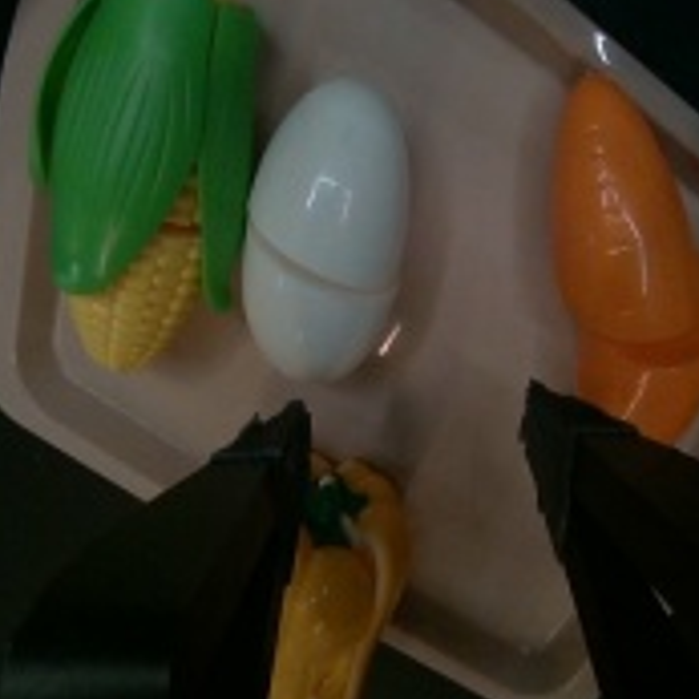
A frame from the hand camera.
In camera coordinates, the small yellow squash at (337, 604) has a depth of 6 in.
The pink tray at (478, 78) appears at a camera distance of 6 in.
The distance from the small yellow squash at (337, 604) to the surface at (543, 58) is 5 in.
The range from the camera to the surface at (365, 620) is 7 in.
The direct distance between the pink tray at (478, 78) and the surface at (684, 305) works out to 3 in.
